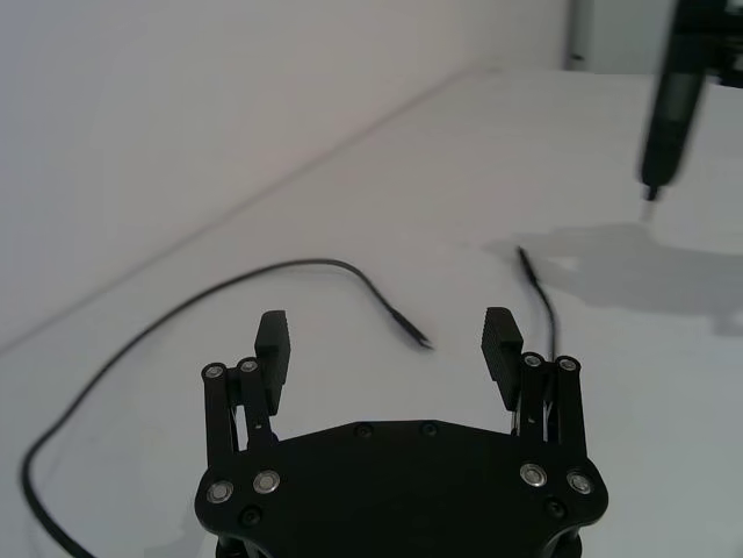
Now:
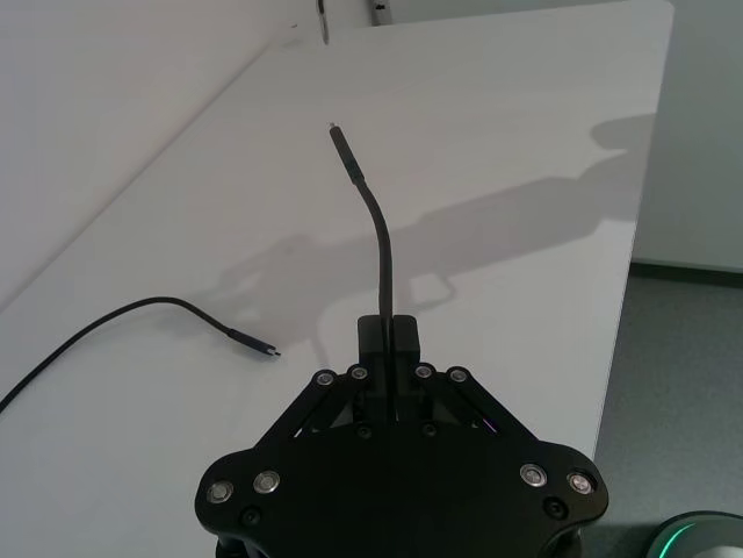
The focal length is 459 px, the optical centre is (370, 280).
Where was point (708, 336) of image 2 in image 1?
out of view
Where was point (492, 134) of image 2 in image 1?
[698, 194]
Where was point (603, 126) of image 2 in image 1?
out of view
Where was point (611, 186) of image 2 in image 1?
out of view
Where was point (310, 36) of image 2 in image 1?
[512, 73]
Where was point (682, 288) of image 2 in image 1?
out of view
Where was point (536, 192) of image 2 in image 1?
[742, 259]
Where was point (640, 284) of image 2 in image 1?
out of view
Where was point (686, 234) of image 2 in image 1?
out of view
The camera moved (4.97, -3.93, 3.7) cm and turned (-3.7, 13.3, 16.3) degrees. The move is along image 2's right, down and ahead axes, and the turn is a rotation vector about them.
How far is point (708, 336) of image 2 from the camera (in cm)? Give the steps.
Match in image 1: out of view, so can't triangulate
Depth by eye: about 119.2 cm
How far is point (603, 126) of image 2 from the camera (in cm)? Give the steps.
Match in image 1: out of view, so can't triangulate
Depth by eye: about 42.5 cm
